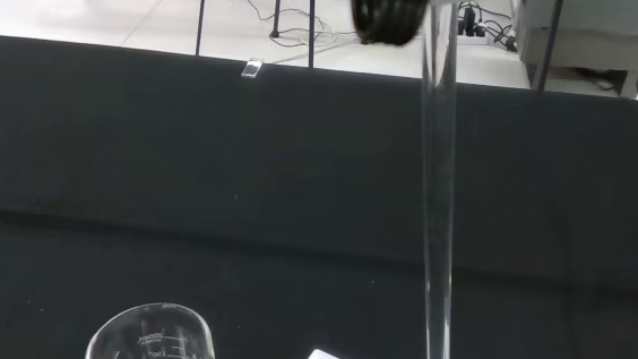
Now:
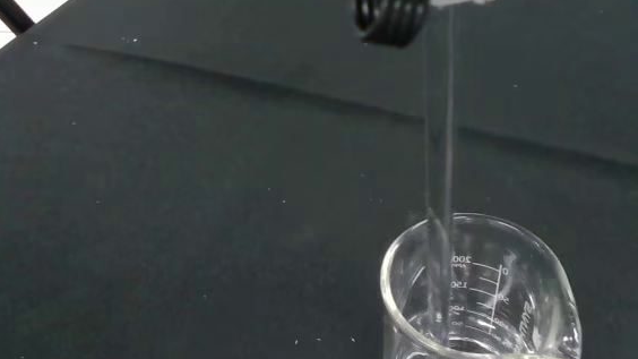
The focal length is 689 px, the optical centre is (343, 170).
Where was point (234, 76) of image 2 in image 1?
[0, 211]
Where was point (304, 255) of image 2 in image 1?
[59, 352]
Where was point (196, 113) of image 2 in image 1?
out of view
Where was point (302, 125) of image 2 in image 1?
[60, 246]
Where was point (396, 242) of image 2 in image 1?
[102, 331]
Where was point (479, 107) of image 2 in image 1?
[206, 215]
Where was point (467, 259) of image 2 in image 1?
[161, 335]
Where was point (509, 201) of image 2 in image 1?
[224, 286]
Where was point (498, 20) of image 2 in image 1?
[225, 144]
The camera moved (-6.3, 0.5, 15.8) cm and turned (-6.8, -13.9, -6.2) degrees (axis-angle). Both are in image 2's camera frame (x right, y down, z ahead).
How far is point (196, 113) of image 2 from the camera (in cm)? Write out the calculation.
Same point in image 1: out of view, so can't triangulate
Depth ~ 48.5 cm
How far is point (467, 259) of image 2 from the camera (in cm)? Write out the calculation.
Same point in image 1: (161, 335)
Lens distortion: small
Corrected for the turn = (161, 335) rotated by (6.8, 13.9, 6.2) degrees = (322, 236)
Parallax in x = 322 - 467 = -145 px
Pixels from centre = 322 - 343 = -21 px
Depth = (focal length * move right - pixels from centre * move ahead) / parallax = (689 * (-6.3) - (-21) * 15.8) / (-145) = (-4340.7 - (-331.8)) / (-145) = -4008.9 / (-145) = 27.6 cm
